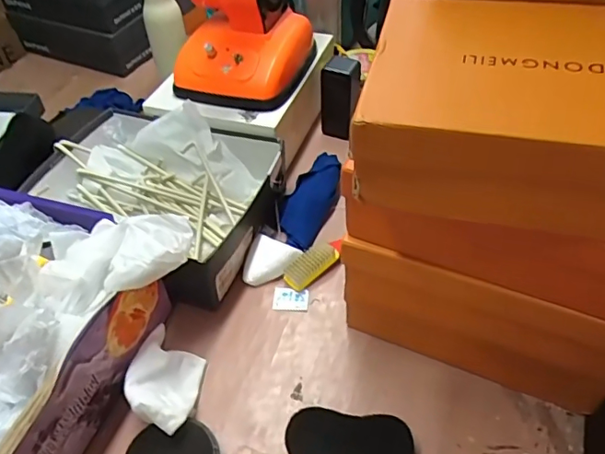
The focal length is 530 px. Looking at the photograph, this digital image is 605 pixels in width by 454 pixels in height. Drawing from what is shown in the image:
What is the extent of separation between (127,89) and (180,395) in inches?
27.39

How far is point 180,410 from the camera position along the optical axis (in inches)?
21.53

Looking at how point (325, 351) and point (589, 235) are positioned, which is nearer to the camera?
point (589, 235)

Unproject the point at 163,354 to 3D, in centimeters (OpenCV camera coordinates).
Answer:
(-15.8, 14.5, 60.6)

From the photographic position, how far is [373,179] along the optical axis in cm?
39.6

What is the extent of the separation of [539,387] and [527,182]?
306mm

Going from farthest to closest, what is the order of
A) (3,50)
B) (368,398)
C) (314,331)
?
(3,50), (314,331), (368,398)

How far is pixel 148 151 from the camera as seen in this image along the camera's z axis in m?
0.820

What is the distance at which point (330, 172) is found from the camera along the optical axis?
0.772 metres

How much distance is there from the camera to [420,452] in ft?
1.820

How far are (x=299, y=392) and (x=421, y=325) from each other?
161mm

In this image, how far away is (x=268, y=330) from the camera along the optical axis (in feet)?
2.171

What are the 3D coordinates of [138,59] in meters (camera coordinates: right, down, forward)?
(-0.323, -0.331, 1.050)

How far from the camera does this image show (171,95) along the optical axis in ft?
2.706

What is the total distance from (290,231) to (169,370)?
0.271m

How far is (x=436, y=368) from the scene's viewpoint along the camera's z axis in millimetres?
619

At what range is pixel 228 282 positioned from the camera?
2.277 ft

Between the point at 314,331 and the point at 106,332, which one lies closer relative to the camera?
the point at 106,332

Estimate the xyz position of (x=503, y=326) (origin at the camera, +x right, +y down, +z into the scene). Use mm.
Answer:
(191, 95, 504)

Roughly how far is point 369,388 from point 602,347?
0.248 m

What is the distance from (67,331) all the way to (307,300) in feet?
0.954

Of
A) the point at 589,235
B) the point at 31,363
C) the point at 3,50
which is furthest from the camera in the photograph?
the point at 3,50
